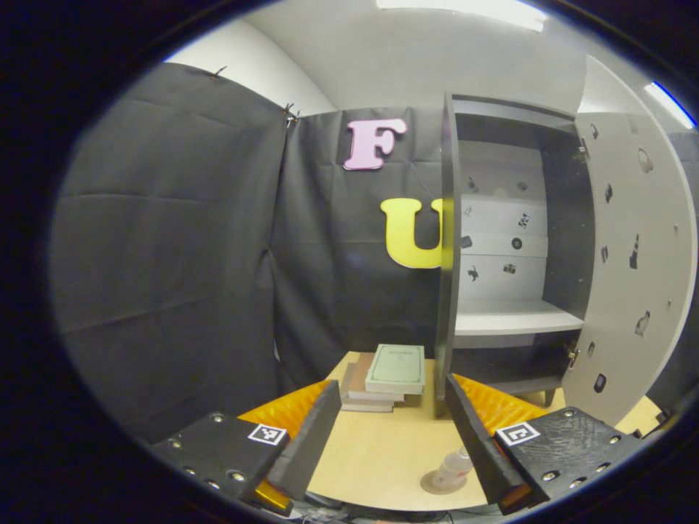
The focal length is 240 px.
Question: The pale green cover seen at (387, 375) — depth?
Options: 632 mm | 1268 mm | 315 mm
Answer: 632 mm

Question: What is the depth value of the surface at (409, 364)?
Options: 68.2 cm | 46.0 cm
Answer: 68.2 cm

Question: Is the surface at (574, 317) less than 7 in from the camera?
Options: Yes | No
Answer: No

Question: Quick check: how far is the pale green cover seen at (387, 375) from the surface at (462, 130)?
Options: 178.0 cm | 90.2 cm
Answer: 90.2 cm

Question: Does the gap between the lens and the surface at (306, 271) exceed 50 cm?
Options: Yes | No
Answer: Yes

